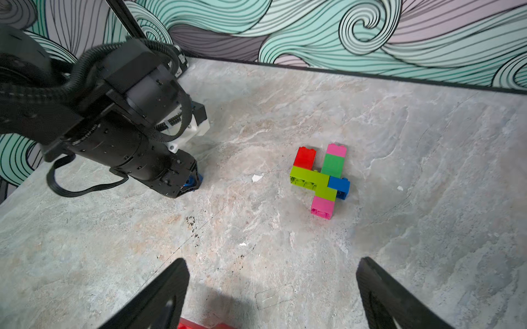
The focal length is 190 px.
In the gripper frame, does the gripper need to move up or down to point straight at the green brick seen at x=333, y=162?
Down.
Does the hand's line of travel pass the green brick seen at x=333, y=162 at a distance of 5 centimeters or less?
nope
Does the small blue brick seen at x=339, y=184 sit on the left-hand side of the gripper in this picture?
nope
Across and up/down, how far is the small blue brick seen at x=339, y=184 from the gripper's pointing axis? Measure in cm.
11.3 centimeters right and 7.6 centimeters down.
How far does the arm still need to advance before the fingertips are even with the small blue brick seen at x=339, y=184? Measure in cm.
19.4 centimeters forward.
